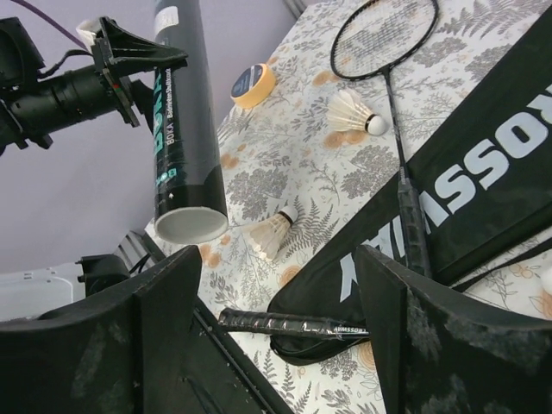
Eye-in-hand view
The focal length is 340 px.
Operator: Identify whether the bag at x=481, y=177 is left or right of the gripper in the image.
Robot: Should be right.
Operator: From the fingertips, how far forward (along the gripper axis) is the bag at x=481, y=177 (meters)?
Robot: Around 0.178 m forward.
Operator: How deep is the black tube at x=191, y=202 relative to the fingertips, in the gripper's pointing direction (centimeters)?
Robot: 11.0 cm or so.
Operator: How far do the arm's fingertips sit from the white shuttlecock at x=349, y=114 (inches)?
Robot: Roughly 15.5 in.
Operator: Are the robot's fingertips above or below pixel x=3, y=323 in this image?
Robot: In the image, the robot's fingertips are above pixel x=3, y=323.
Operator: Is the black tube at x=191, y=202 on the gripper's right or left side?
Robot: Confirmed: left.
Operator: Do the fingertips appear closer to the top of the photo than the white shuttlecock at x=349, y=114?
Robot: No.
